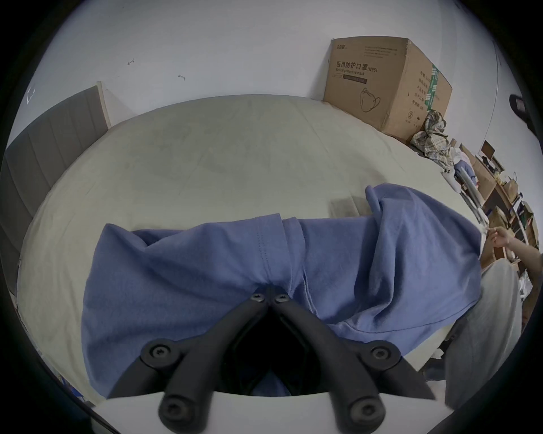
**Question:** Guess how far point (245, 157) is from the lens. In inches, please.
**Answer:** about 9.6 in

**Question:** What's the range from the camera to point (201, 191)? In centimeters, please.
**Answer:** about 18.8 cm

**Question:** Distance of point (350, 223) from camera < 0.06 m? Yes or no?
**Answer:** no

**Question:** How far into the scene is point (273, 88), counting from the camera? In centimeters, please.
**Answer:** about 79.5 cm

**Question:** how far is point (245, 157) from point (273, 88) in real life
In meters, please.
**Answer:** about 0.907 m

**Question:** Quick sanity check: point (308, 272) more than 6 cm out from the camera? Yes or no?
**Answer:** yes

